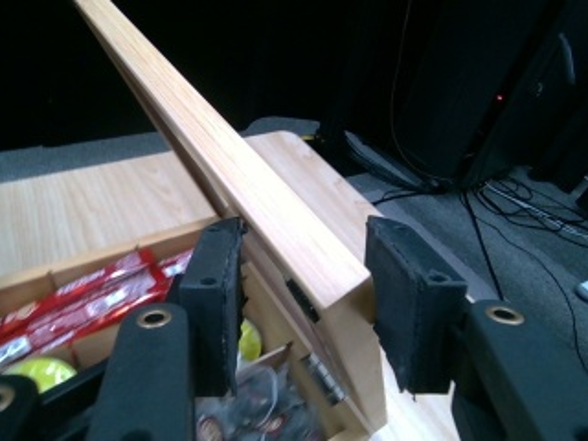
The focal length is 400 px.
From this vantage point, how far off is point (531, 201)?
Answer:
1.879 metres
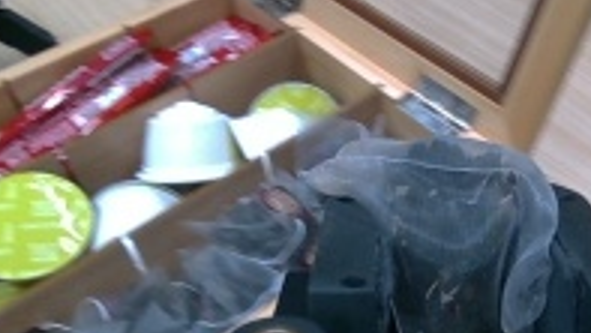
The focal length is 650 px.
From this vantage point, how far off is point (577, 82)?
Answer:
0.417 metres
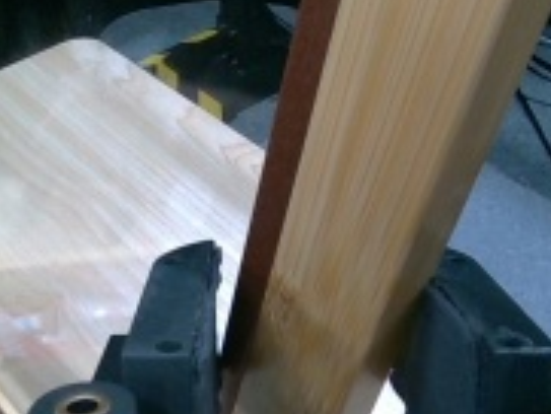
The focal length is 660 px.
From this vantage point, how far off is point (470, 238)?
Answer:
1.293 metres
